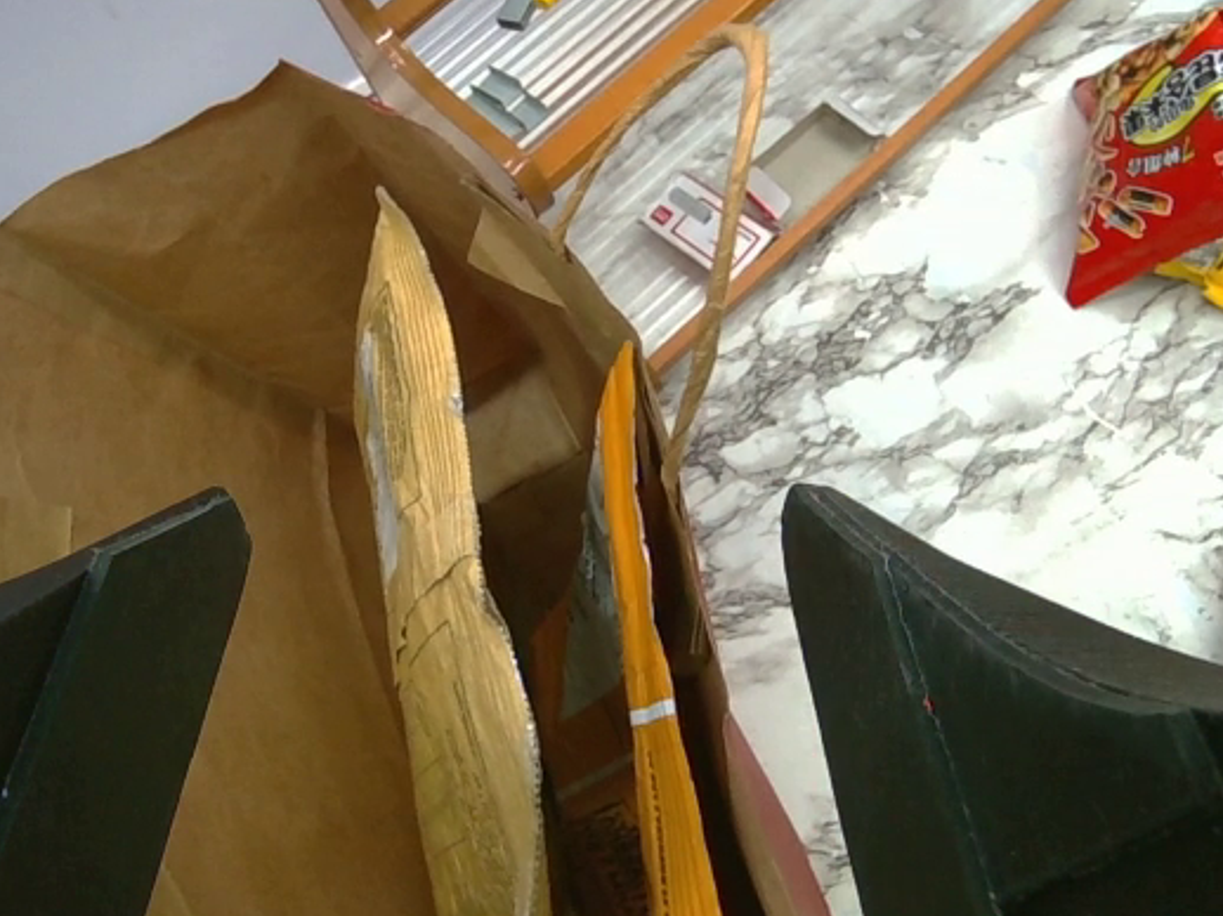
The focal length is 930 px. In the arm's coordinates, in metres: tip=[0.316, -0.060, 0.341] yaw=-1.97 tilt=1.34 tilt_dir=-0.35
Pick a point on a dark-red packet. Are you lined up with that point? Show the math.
Dark-red packet: at (1179, 173)
Spot straight below the gripper: (604, 614)
Gap right in the image ≈ 0.237 m
Gap up in the image ≈ 0.214 m
Image right, in the arm's axes = (cos(yaw), sin(yaw)) = (cos(-1.97), sin(-1.97)) = (-0.389, -0.921)
Image up, in the arm's axes = (-sin(yaw), cos(yaw)) = (0.921, -0.389)
Move = gap right × image right + gap up × image up = 0.237 × (-0.389, -0.921) + 0.214 × (0.921, -0.389) = (0.105, -0.302) m
New position = tip + move = (0.316, -0.060) + (0.105, -0.302) = (0.421, -0.362) m
Distance to move = √(0.105² + (-0.302)²) = 0.320 m
Lined up (within 0.02 m)? 0.320 ≥ 0.02, so no
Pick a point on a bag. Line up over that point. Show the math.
Bag: at (161, 350)
Spot straight below the gripper: (604, 614)
Gap right in the image ≈ -0.189 m
Gap up in the image ≈ 0.131 m
Image right, in the arm's axes = (cos(yaw), sin(yaw)) = (cos(-1.97), sin(-1.97)) = (-0.389, -0.921)
Image up, in the arm's axes = (-sin(yaw), cos(yaw)) = (0.921, -0.389)
Move = gap right × image right + gap up × image up = -0.189 × (-0.389, -0.921) + 0.131 × (0.921, -0.389) = (0.194, 0.123) m
New position = tip + move = (0.316, -0.060) + (0.194, 0.123) = (0.510, 0.063) m
Distance to move = √(0.194² + 0.123²) = 0.230 m
Lined up before the move (within 0.02 m)? 0.230 ≥ 0.02, so no
